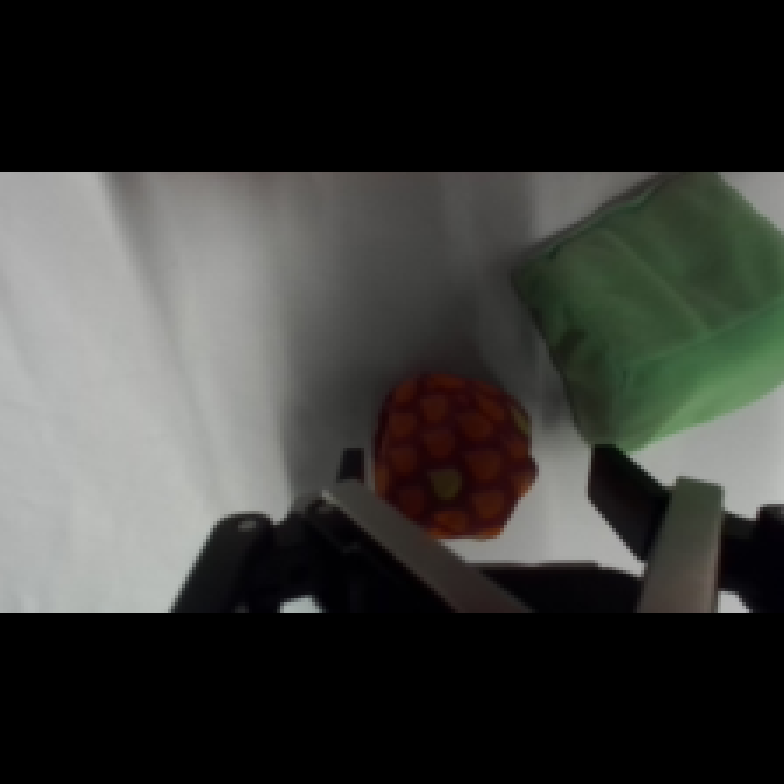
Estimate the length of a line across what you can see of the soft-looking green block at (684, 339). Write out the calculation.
Physical size ≈ 8.9 cm
Endpoints: (623, 203), (718, 414)
Size in pixels = sqrt((718 - 623)^2 + (414 - 203)^2) = 231 px
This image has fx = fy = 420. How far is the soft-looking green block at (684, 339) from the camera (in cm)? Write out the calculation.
Depth = focal length * physical size / size in pixels = 420 * 8.9 / 231 = 16.2 cm
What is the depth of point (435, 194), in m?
0.165
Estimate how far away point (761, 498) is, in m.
0.211
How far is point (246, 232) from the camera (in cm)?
16.7
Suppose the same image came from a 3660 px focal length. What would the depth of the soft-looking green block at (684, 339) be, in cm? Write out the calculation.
Depth = focal length * physical size / size in pixels = 3660 * 8.9 / 231 = 141.0 cm
